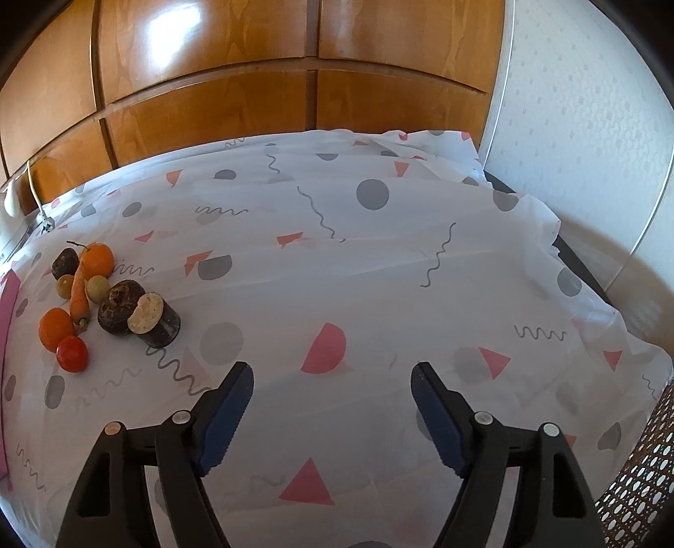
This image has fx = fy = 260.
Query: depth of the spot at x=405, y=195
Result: The spot at x=405, y=195 sits about 22.1 centimeters away.
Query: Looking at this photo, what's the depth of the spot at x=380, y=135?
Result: Looks like 37.4 centimeters.
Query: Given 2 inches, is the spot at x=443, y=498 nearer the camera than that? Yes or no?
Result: No.
